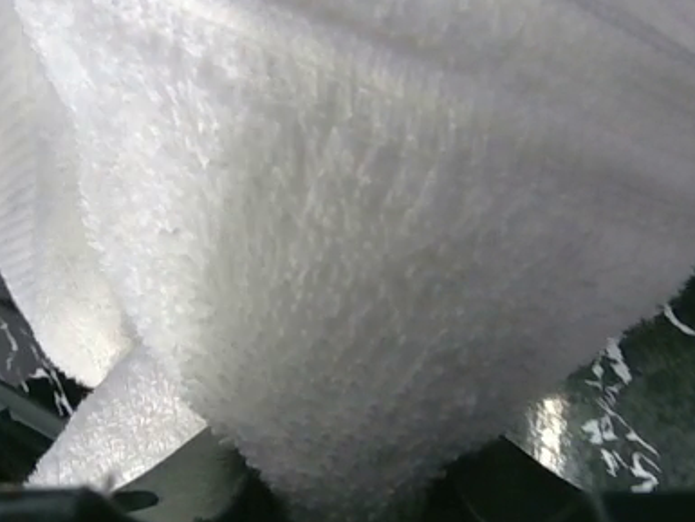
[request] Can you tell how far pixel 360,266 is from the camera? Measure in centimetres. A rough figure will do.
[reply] It's roughly 8cm from the lens.
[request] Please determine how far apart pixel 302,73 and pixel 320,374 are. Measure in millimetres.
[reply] I get 36mm.
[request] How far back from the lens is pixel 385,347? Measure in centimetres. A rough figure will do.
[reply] Estimated at 9cm.
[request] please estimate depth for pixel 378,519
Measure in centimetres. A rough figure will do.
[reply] 10cm, roughly.
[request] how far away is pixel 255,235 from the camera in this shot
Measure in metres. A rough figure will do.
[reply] The depth is 0.08m.
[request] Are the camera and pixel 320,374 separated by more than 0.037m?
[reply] yes
